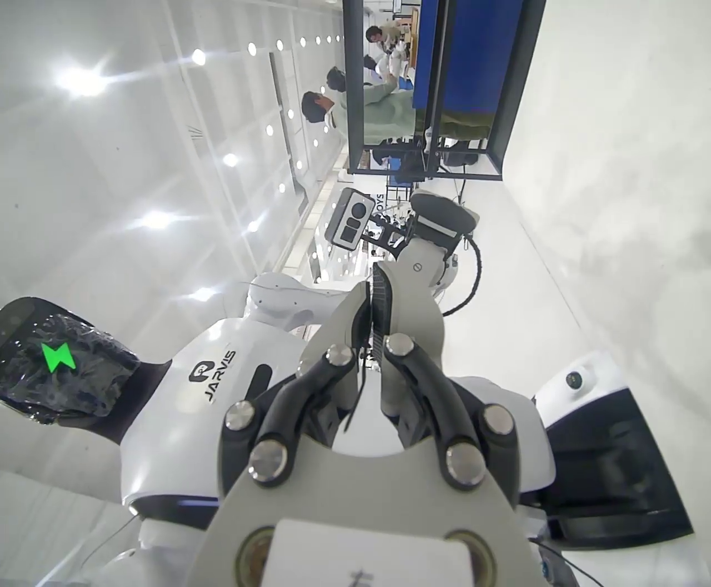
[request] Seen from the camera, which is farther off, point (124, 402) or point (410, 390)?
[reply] point (124, 402)
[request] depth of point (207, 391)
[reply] 355 mm
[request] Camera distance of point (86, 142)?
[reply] 2307 mm
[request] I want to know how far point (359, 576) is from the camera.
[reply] 43 mm
